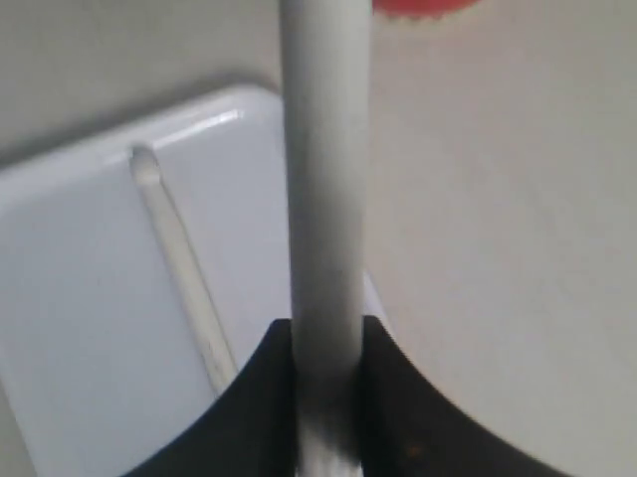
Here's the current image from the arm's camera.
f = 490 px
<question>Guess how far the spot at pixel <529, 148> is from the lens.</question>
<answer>Roughly 28.5 centimetres from the viewpoint.</answer>
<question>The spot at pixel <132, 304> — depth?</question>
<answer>I'd estimate 26.6 centimetres.</answer>
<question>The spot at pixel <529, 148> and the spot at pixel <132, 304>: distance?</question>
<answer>About 23.9 centimetres apart.</answer>
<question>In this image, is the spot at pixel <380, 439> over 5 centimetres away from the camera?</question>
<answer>yes</answer>
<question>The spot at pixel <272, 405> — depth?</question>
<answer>The depth is 8.0 centimetres.</answer>
